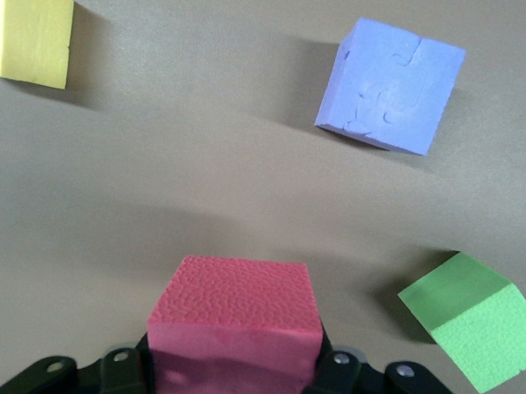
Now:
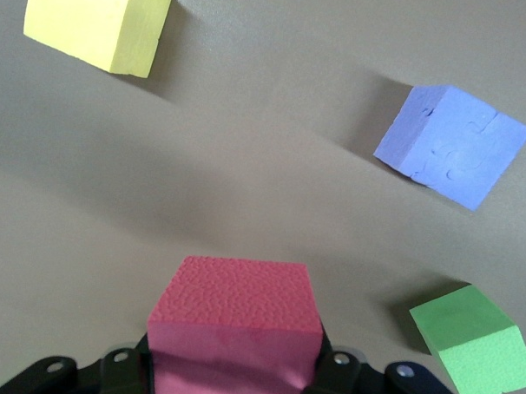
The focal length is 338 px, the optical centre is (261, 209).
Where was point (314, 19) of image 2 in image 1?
out of view
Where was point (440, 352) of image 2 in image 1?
[433, 332]
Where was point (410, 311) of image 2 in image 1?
[399, 295]
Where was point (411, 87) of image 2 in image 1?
[338, 44]
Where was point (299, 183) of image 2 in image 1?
[242, 171]
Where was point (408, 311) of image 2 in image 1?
[397, 295]
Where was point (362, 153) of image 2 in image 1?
[302, 125]
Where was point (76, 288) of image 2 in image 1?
[33, 330]
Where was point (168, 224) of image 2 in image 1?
[115, 241]
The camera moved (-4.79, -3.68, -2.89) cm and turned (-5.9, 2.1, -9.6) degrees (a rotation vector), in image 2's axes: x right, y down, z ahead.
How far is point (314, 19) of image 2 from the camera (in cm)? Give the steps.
Same point in image 1: out of view, so can't triangulate
Depth by eye ~ 24.6 cm
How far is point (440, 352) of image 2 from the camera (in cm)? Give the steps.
Same point in image 1: (433, 332)
Lens distortion: small
With the camera's turn undone = (433, 332) rotated by (5.9, -2.1, 9.6) degrees = (393, 317)
Parallax in x = 393 - 440 = -47 px
Pixels from centre = 393 - 261 = 132 px
Depth = (focal length * move right - pixels from centre * move ahead) / parallax = (338 * (-4.79) - 132 * (-2.89)) / (-47) = (-1619.02 - (-381.48)) / (-47) = -1237.54 / (-47) = 26.3 cm
